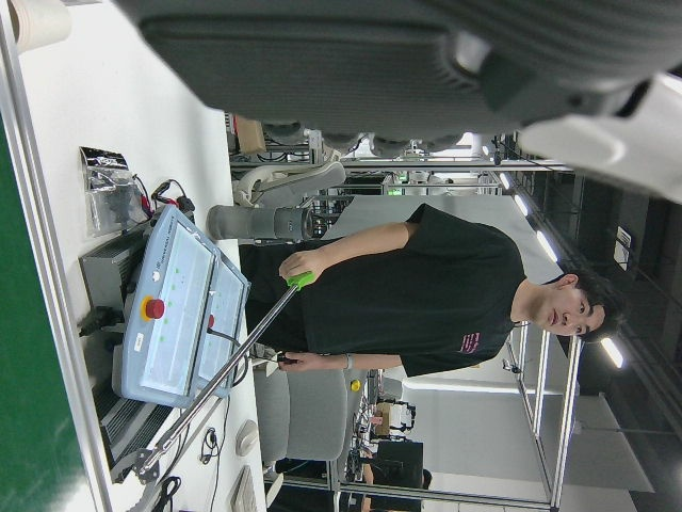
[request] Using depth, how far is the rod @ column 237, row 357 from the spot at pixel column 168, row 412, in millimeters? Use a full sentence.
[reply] In the real scene, the rod @ column 237, row 357 and the spot at pixel column 168, row 412 are separated by 150 millimeters, point to point.
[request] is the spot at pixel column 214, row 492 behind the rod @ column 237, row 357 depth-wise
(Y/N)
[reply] Y
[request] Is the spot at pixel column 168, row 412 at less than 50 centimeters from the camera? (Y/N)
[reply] N
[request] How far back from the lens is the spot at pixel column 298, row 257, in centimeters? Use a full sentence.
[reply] Looking through the camera, the spot at pixel column 298, row 257 is about 117.8 centimeters away.
